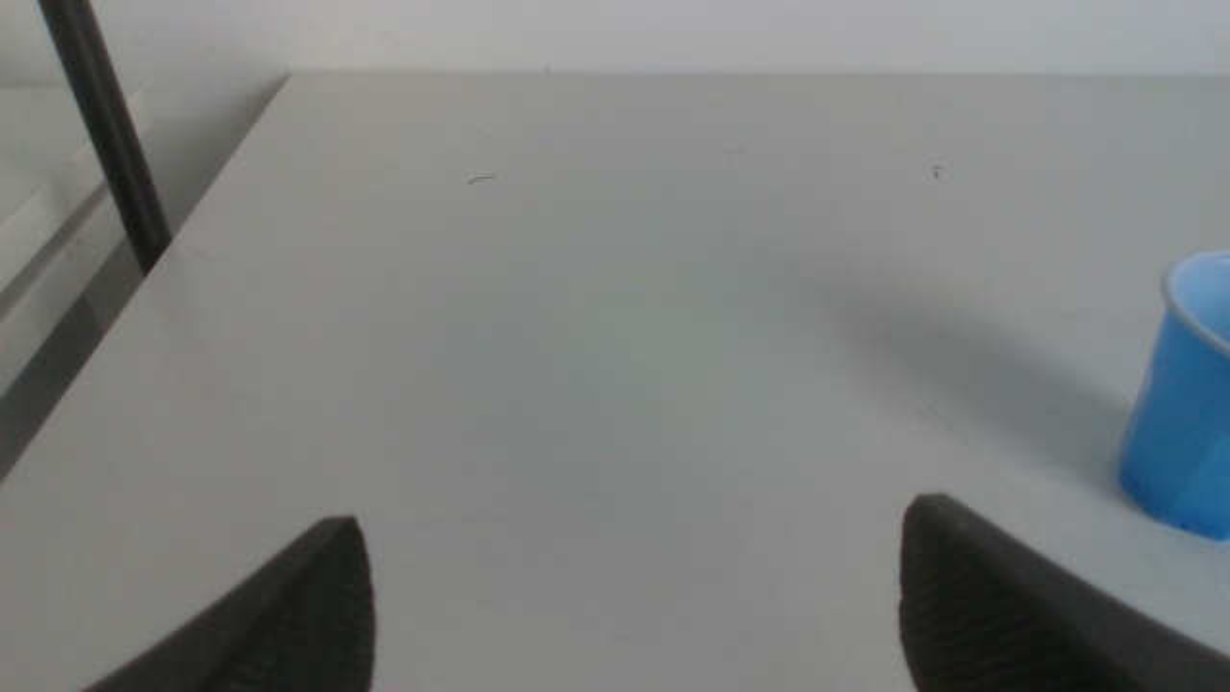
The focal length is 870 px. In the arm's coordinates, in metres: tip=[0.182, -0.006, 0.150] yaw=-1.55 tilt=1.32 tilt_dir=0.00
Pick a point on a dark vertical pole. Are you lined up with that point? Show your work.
Dark vertical pole: pixel (106, 125)
Spot straight below the gripper: below the image
Gap right in the image ≈ -0.227 m
Gap up in the image ≈ 0.304 m
Image right, in the arm's axes = (cos(yaw), sin(yaw)) = (cos(-1.55), sin(-1.55)) = (0.021, -1.000)
Image up, in the arm's axes = (-sin(yaw), cos(yaw)) = (1.000, 0.021)
Move = gap right × image right + gap up × image up = -0.227 × (0.021, -1.000) + 0.304 × (1.000, 0.021) = (0.299, 0.233) m
New position = tip + move = (0.182, -0.006) + (0.299, 0.233) = (0.481, 0.227) m
Distance to move = √(0.299² + 0.233²) = 0.379 m
Lined up (within 0.02 m)? 0.379 ≥ 0.02, so no
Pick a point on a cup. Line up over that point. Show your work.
Cup: pixel (1182, 400)
Spot straight below the gripper: below the image
Gap right in the image ≈ 0.176 m
Gap up in the image ≈ 0.126 m
Image right, in the arm's axes = (cos(yaw), sin(yaw)) = (cos(-1.55), sin(-1.55)) = (0.021, -1.000)
Image up, in the arm's axes = (-sin(yaw), cos(yaw)) = (1.000, 0.021)
Move = gap right × image right + gap up × image up = 0.176 × (0.021, -1.000) + 0.126 × (1.000, 0.021) = (0.130, -0.173) m
New position = tip + move = (0.182, -0.006) + (0.130, -0.173) = (0.312, -0.179) m
Distance to move = √(0.130² + (-0.173)²) = 0.216 m
Lined up already (within 0.02 m)? 0.216 ≥ 0.02, so no
